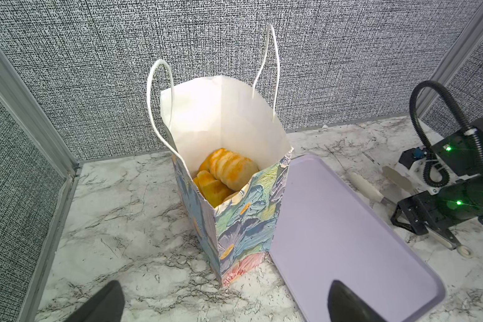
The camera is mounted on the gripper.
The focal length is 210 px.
**Question:** How deep is the lilac tray located at column 334, row 241 relative to the fingertips, in the gripper's pointing direction?
**Answer:** 27.0 cm

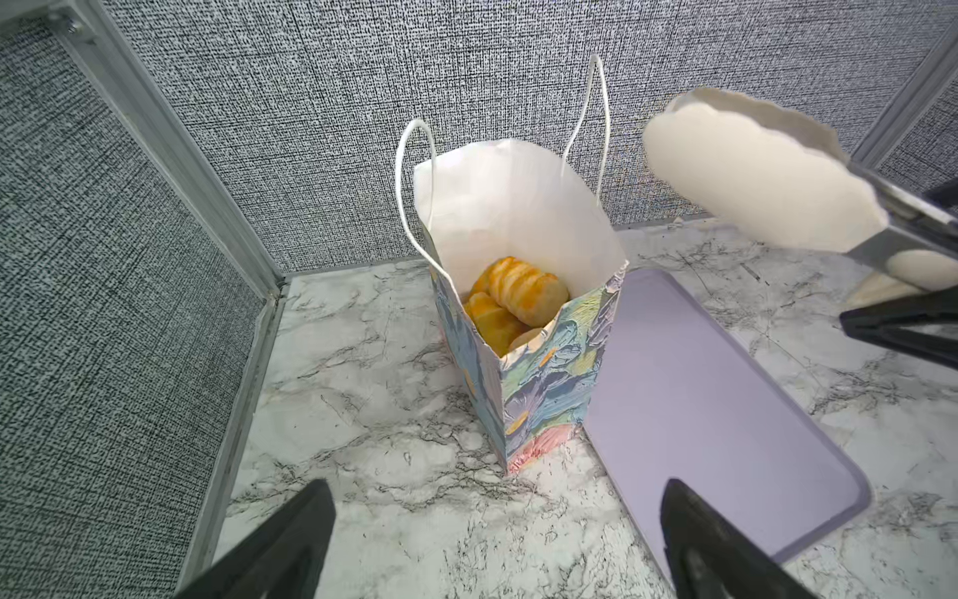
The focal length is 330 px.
**Question:** How deep is the lilac tray located at column 690, row 417 relative to the fingertips, in the gripper's pointing direction?
**Answer:** 26.3 cm

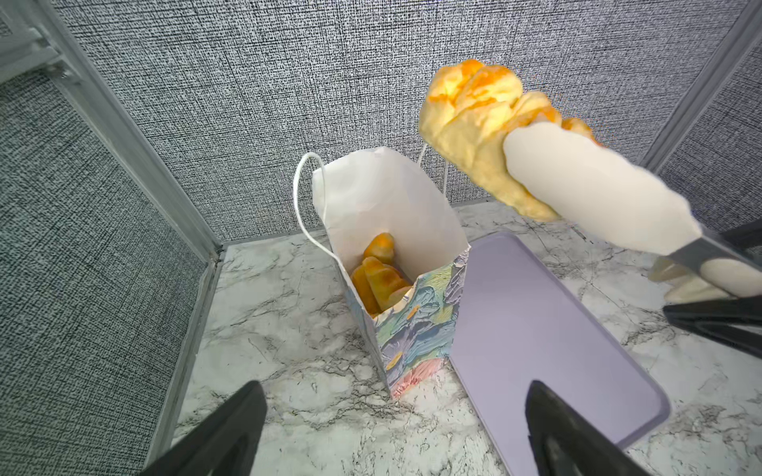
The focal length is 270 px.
**Question:** How deep is the lilac tray located at column 528, row 334 relative to the fingertips, in the gripper's pointing direction?
**Answer:** 28.3 cm

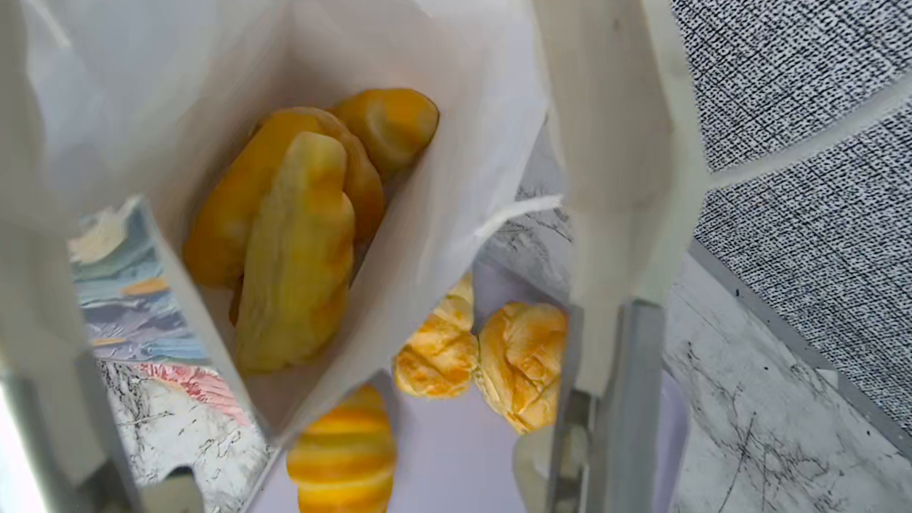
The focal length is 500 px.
**Question:** How deep is the striped croissant located at column 340, row 463 relative to the fingertips, in the gripper's pointing direction?
**Answer:** 14.0 cm

